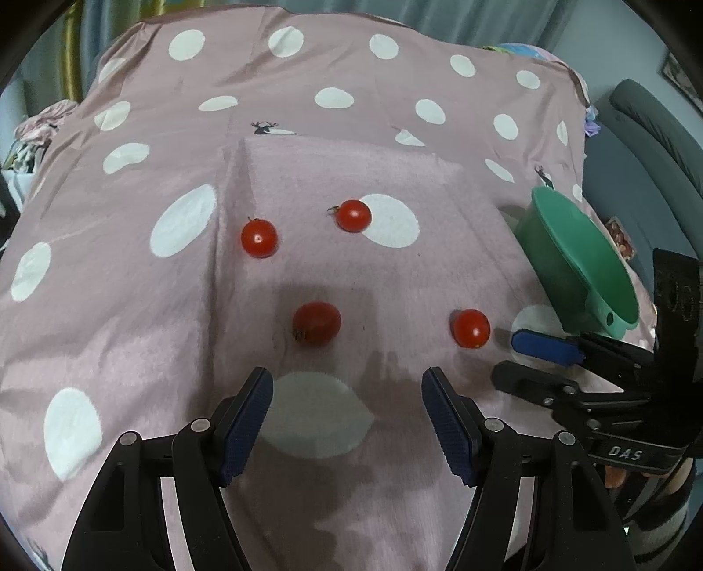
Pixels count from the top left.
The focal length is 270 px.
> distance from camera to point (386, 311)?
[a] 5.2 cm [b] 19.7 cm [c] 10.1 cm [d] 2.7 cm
b
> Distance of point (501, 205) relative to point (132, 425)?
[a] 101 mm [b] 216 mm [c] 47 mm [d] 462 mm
d
